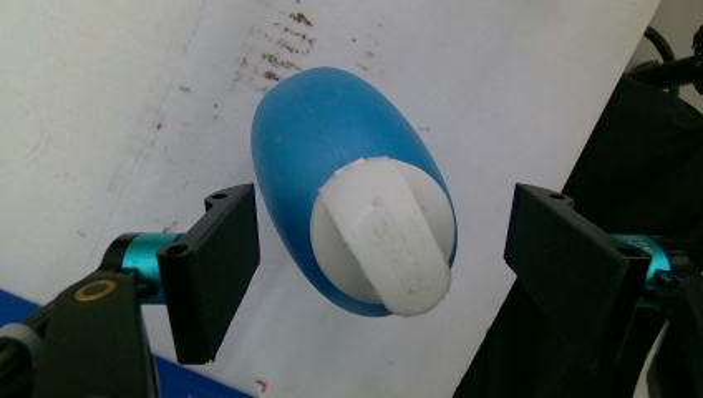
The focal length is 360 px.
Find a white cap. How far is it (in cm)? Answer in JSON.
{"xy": [382, 219], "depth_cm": 7.3}
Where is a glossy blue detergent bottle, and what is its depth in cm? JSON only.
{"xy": [355, 193], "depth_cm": 7.6}
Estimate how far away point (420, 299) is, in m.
0.072
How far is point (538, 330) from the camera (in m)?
0.300
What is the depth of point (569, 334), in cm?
8.0
